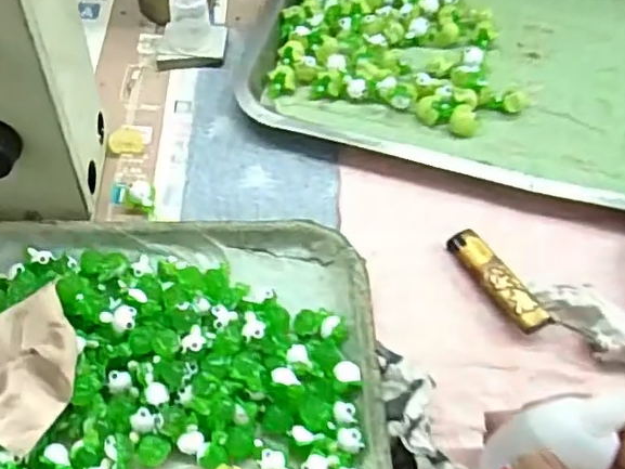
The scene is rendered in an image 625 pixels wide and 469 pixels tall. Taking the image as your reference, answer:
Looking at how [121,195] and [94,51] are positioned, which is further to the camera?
[94,51]

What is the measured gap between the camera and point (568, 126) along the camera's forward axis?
50.7 cm

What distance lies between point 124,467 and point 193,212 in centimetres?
17.8

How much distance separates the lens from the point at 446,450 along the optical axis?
1.168 feet

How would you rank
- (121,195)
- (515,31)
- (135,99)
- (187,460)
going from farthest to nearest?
(515,31), (135,99), (121,195), (187,460)

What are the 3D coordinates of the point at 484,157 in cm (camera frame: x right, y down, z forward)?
(12.0, -5.2, 47.6)

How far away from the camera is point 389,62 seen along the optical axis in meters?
0.515

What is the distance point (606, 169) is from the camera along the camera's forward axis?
48.9 cm

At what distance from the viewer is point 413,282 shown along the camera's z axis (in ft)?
1.375

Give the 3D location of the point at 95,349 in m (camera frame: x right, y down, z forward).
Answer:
(-0.120, 0.064, 0.341)

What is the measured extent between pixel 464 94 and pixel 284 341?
0.795ft

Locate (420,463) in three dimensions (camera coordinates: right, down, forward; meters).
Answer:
(0.056, 0.120, 0.331)

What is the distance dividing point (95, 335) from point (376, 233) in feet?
0.640

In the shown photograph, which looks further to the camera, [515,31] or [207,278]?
[515,31]

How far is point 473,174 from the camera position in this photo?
1.507 ft

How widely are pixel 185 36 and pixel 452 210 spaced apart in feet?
0.806

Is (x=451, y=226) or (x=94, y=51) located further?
(x=94, y=51)

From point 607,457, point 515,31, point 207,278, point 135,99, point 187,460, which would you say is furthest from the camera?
point 515,31

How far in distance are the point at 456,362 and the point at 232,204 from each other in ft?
0.588

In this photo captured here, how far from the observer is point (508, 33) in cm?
57.0

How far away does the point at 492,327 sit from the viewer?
1.339ft

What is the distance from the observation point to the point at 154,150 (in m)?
0.464

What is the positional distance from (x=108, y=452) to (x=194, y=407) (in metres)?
0.050
